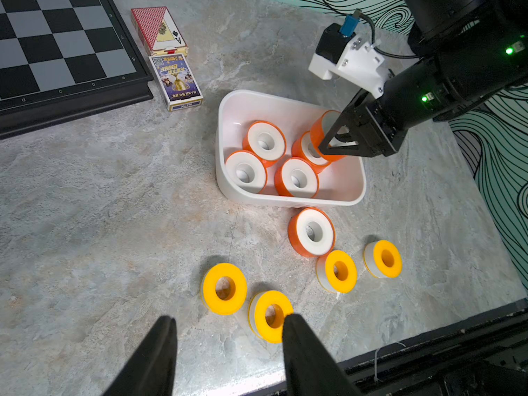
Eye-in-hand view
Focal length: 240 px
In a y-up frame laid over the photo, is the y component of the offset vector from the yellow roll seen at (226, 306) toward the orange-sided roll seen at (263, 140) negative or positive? positive
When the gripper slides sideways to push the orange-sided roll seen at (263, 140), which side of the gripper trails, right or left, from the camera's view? left
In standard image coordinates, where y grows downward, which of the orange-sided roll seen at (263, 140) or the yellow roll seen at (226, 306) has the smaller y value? the orange-sided roll
